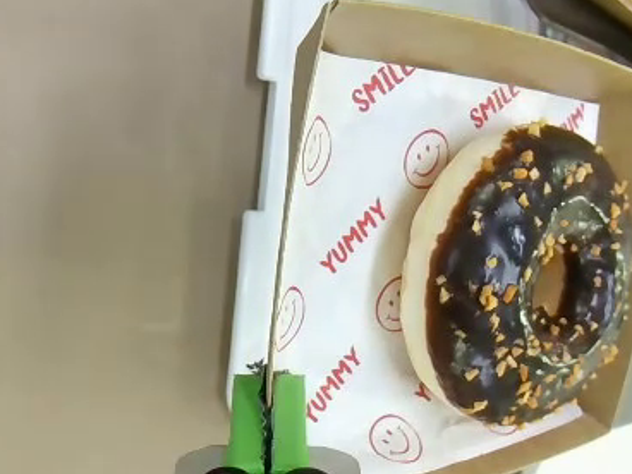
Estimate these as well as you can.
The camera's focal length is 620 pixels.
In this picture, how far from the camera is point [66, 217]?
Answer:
40.8 cm.
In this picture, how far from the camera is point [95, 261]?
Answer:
42.2 cm.
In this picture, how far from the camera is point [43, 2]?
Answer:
38.3 cm.
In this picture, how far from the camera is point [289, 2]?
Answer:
46.2 cm.
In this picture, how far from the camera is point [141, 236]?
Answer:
43.8 cm.
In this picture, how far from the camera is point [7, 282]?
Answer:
39.0 cm.
